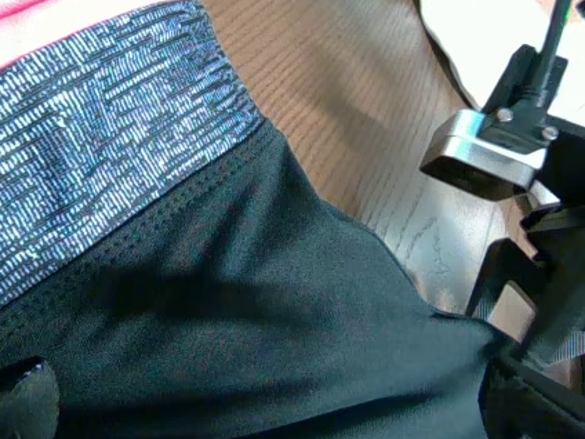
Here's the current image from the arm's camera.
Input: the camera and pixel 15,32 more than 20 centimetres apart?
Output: no
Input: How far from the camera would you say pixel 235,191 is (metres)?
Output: approx. 0.163 metres
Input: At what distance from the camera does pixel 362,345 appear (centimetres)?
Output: approx. 18.0 centimetres
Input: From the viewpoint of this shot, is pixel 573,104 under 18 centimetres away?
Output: no
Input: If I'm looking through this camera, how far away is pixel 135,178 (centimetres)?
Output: approx. 13.6 centimetres
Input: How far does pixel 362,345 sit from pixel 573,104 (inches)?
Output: approx. 15.5 inches
